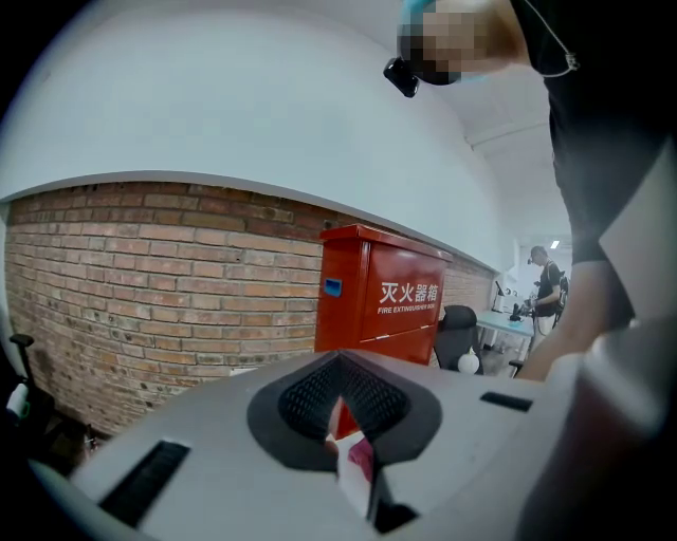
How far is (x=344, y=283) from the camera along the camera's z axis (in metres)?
0.32

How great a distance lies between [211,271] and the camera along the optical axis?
48.5cm

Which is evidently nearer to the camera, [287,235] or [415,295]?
[415,295]

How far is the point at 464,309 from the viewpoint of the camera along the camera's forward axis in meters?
1.01

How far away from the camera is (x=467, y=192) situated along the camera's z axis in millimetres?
1103

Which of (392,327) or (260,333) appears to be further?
(260,333)

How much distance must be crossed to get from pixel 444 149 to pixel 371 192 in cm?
99.8

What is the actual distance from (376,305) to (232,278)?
0.51m

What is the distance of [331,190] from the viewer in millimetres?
520

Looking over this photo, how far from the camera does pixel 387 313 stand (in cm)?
32.3

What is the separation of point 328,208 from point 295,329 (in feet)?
1.79

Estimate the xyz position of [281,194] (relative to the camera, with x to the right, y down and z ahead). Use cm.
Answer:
(-18.9, -27.3, 51.0)

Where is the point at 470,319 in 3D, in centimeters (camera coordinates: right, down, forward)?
(103.9, 36.9, 98.2)

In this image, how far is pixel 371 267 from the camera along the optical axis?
11.53 inches

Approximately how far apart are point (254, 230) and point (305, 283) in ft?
0.95

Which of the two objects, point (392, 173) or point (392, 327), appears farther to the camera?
point (392, 173)

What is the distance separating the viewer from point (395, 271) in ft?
1.05

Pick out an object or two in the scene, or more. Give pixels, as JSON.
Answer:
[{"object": "brick wall", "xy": [160, 276]}, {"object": "person", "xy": [549, 280]}]
